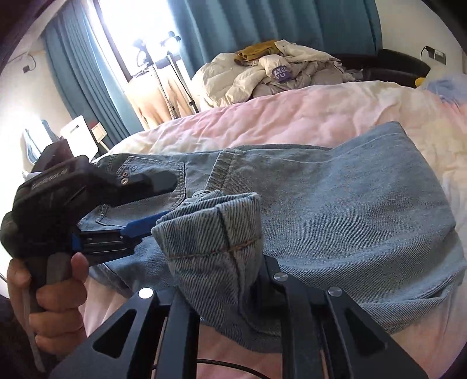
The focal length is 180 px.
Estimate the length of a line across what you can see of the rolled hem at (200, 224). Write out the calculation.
True size ≈ 4.8 cm
Edges: (151, 232), (260, 215)
Size in pixels = √((260 - 151)² + (232 - 215)²) = 110 px
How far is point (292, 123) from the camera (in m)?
0.324
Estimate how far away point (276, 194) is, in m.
0.202
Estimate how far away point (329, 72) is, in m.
0.703
